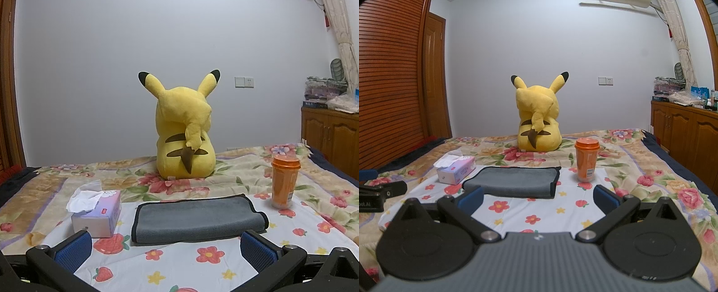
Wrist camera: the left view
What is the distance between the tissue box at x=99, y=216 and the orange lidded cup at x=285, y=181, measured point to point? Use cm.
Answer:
47.4 cm
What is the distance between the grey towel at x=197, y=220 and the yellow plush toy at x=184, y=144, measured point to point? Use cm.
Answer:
40.1 cm
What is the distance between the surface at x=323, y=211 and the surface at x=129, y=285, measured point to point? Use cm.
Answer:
57.8 cm
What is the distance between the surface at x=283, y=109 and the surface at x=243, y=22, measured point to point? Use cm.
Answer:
88.0 cm
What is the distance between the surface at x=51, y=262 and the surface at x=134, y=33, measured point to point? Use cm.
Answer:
196.4 cm
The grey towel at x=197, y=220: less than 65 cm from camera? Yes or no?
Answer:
Yes
